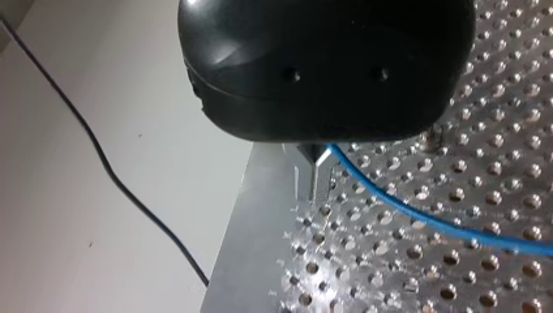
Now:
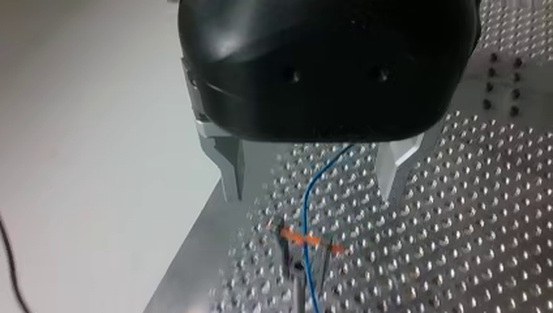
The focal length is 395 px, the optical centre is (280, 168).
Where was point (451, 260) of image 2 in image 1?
out of view
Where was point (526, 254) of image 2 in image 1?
out of view
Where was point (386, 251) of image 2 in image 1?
[520, 34]
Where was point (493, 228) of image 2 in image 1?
out of view
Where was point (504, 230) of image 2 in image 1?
out of view
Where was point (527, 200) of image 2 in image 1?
out of view
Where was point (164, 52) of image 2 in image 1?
out of view
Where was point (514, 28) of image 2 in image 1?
out of view
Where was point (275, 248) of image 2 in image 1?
hidden
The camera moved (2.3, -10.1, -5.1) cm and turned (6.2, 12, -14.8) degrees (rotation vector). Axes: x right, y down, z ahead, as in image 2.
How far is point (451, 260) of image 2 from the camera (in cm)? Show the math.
In image 1: out of view, so can't triangulate
Depth ~ 36.0 cm
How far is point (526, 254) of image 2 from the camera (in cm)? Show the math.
In image 1: out of view, so can't triangulate
Depth ~ 36.2 cm
